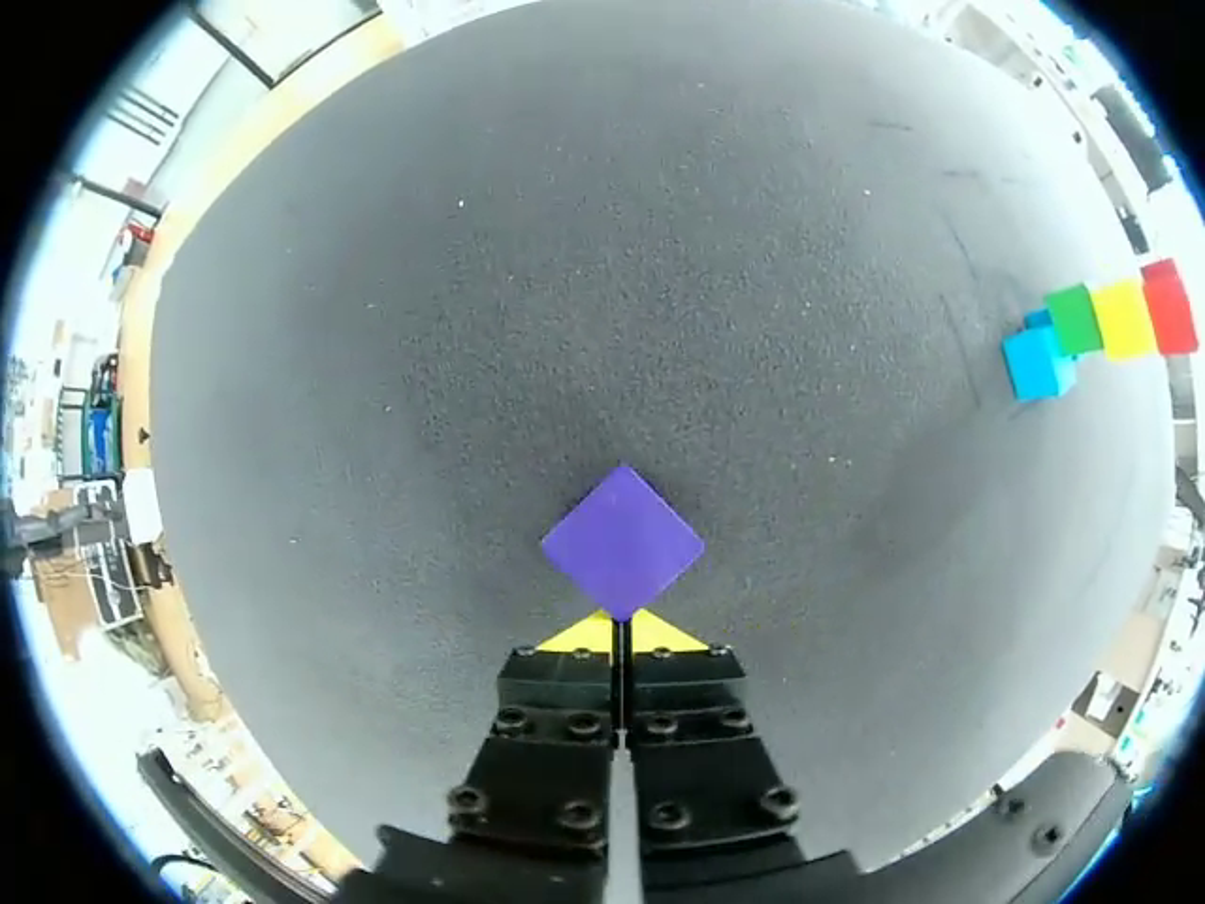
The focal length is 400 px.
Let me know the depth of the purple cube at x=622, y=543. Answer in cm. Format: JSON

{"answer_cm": 9.6}

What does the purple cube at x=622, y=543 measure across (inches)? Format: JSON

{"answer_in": 1.2}

